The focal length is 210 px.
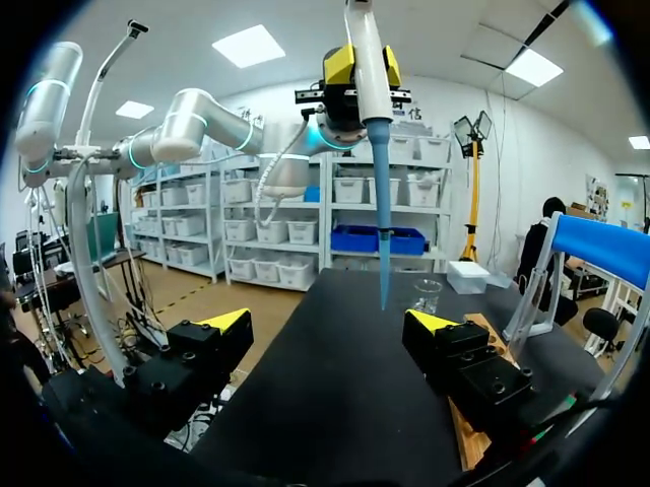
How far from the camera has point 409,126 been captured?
2083 millimetres

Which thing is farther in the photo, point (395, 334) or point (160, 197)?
point (160, 197)

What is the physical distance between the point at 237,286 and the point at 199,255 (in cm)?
82.9

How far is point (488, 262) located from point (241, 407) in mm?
2787

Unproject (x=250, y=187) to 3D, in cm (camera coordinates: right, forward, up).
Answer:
(-81.5, 207.3, 51.4)

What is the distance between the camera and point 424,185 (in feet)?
5.51

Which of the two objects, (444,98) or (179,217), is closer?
(444,98)

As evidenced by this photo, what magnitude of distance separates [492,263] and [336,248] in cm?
195.7

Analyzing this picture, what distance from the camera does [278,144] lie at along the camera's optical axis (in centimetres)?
36.9

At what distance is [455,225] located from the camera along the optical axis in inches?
84.43

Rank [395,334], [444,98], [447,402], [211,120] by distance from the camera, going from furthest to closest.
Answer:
[444,98]
[211,120]
[395,334]
[447,402]

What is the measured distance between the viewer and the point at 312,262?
2.22m

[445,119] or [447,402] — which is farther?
[445,119]

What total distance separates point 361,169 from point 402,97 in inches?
80.77

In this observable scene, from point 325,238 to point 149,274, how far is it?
2.67 meters

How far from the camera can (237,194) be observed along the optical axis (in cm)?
203.3

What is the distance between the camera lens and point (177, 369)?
4.9 centimetres

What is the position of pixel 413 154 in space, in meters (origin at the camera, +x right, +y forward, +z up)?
(0.784, 1.778, 0.762)

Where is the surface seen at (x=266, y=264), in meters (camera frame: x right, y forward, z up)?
(-0.636, 2.104, -0.278)

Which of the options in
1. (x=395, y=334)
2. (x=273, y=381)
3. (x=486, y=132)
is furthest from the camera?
(x=486, y=132)

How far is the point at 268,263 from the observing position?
6.913ft

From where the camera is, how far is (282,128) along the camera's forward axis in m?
0.36

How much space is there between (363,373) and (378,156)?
0.998 feet
